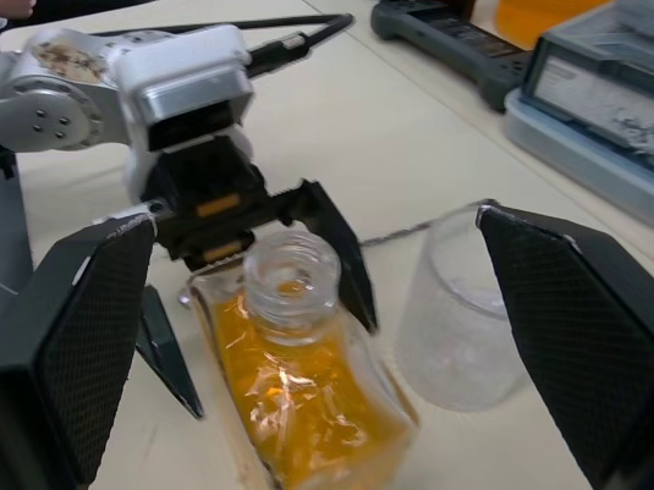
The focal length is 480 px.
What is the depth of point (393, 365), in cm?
28.3
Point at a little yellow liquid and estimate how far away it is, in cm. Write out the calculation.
Position in the image: (312, 423)
Edges: (248, 434), (347, 363)
Apparent span = sqrt((347 - 248)^2 + (434 - 363)^2) = 122 px
Real span: about 4.0 cm
Depth = focal length * real span / apparent span = 480 * 4.0 / 122 = 15.7 cm
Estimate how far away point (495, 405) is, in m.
0.265
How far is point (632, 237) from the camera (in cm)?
34.9
